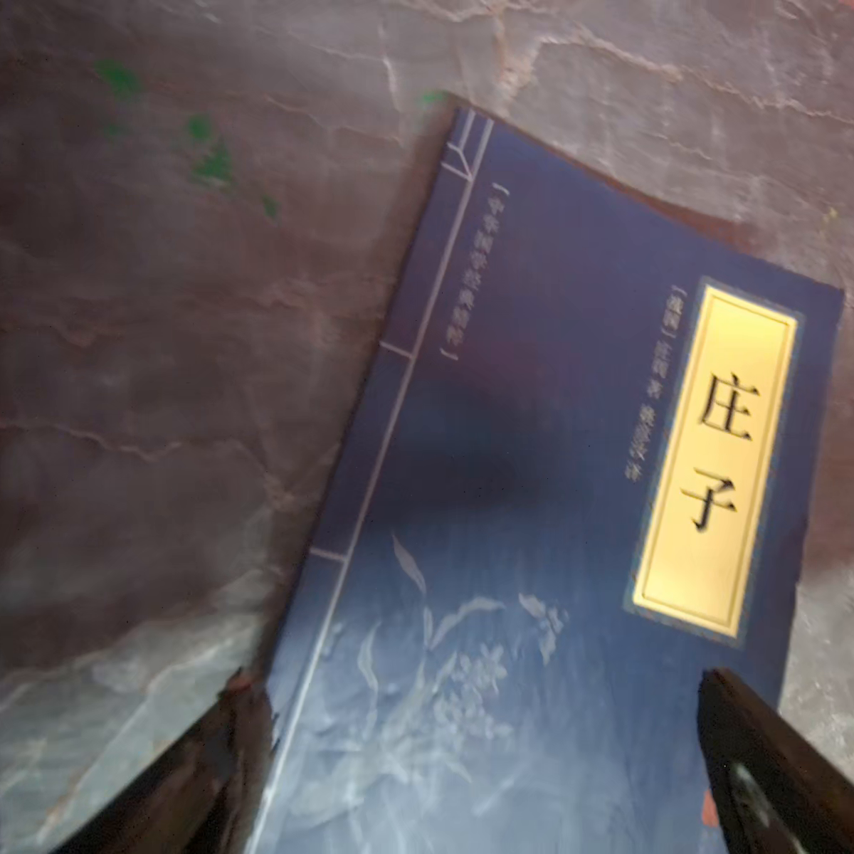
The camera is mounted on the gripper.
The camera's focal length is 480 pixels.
1. In 3D, how far are the fingertips from the book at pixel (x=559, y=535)? Give it in cm.
Approx. 4.7 centimetres.
